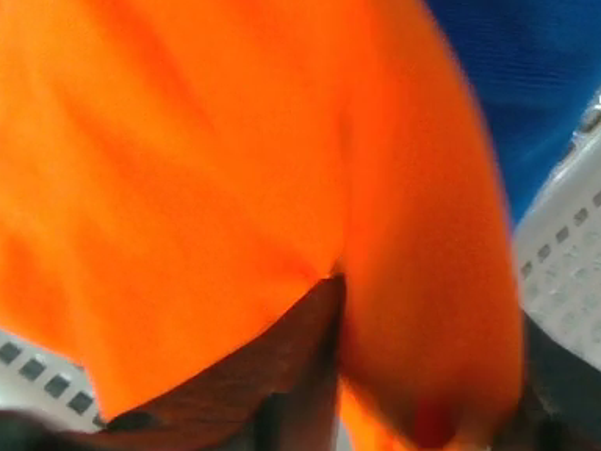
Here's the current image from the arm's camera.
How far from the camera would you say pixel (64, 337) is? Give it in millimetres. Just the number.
194
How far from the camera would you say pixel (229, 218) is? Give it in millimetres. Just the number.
156
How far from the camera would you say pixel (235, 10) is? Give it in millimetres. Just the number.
128
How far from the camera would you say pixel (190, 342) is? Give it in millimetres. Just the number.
176
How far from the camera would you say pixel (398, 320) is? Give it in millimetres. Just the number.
109
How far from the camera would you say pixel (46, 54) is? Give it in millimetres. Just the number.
149
